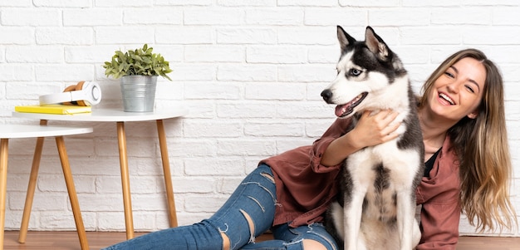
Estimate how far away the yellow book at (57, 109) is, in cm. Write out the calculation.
Endpoints: (14, 107), (91, 110)
Real span ≈ 30.7 cm
Apparent span = sqrt((91 - 14)^2 + (110 - 107)^2) = 77 px
Focal length ≈ 590 px
Depth = focal length * real span / apparent span = 590 * 30.7 / 77 = 235.2 cm
